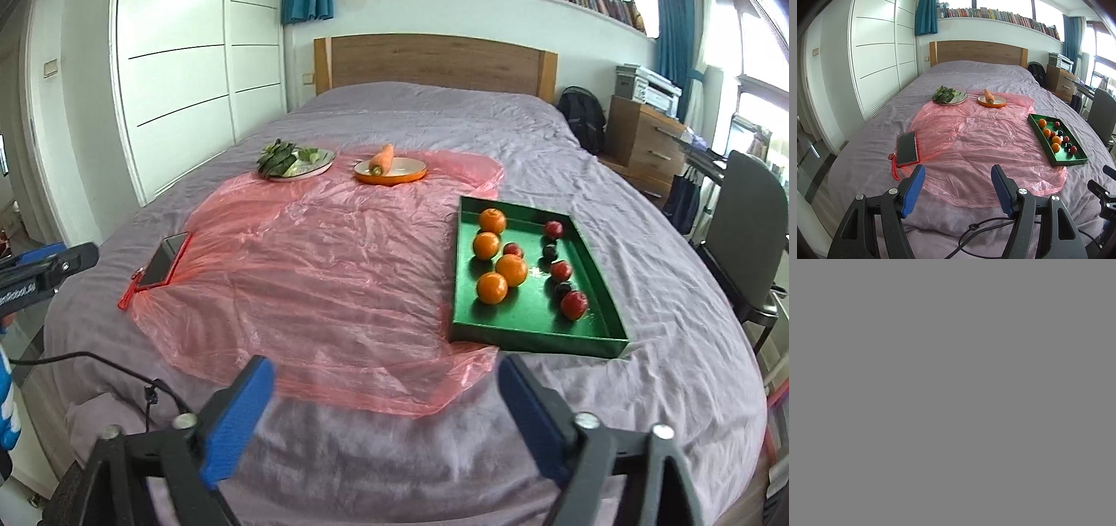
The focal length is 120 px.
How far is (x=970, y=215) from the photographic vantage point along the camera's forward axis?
223mm

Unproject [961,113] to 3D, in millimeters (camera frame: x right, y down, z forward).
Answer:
(25, -72, 561)

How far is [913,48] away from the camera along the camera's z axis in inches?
63.73

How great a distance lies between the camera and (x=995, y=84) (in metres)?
0.980

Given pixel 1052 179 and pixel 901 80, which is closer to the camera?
pixel 1052 179

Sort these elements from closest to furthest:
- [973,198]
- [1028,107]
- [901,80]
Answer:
[973,198], [1028,107], [901,80]

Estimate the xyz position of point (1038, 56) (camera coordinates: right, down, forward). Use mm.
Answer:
(1390, -1266, 1465)

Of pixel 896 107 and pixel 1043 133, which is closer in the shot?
pixel 1043 133

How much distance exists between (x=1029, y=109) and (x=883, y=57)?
1.372m

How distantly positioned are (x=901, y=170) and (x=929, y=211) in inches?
6.01

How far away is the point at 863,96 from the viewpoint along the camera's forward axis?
795 millimetres

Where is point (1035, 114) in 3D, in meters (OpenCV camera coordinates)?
(0.389, -0.080, 0.516)

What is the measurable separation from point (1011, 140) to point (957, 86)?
2.034 ft

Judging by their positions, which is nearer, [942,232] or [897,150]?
[942,232]

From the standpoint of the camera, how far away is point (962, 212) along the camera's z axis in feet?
0.759

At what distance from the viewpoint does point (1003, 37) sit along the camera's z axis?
4.661 ft

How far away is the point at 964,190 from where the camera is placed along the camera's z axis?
10.88 inches

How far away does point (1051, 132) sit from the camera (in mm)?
412

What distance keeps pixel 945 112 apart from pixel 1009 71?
127.7cm

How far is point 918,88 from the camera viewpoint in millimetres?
878

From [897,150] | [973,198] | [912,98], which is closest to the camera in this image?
[973,198]

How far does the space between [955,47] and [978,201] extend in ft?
6.451

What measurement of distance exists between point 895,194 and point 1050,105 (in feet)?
3.280
